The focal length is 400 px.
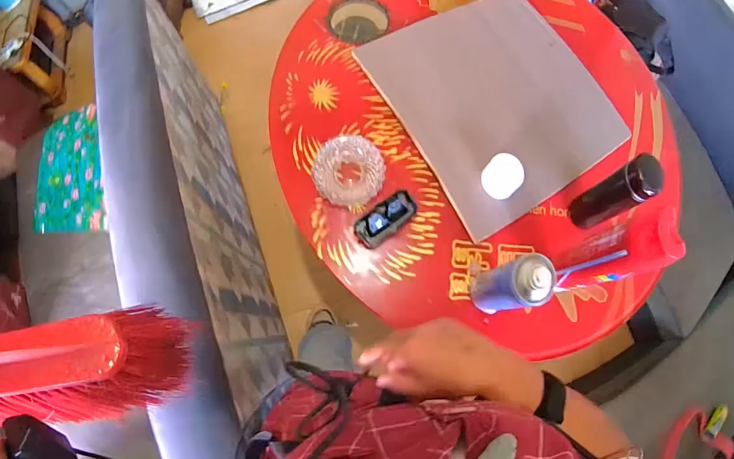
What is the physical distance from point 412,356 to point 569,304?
1.433 feet

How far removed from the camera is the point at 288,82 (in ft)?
2.400

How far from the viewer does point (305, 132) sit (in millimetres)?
709

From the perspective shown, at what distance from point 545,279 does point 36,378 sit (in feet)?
1.682

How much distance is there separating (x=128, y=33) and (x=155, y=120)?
231 millimetres

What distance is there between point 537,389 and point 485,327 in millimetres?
309

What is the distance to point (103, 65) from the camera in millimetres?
615

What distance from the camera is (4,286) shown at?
834mm

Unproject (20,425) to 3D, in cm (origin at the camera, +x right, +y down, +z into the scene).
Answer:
(-23.9, 15.3, 18.1)

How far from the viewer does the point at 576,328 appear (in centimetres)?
62.7

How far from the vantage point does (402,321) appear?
25.23 inches

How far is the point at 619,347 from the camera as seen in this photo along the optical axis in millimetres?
1042

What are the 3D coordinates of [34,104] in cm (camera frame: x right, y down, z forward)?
(-124.9, -48.5, 107.6)

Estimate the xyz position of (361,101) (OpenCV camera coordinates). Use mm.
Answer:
(-4, -238, 723)

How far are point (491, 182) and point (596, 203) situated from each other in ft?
0.777

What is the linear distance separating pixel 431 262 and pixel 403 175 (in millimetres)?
154

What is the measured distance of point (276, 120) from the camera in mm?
720

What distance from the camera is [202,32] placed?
6.182 ft
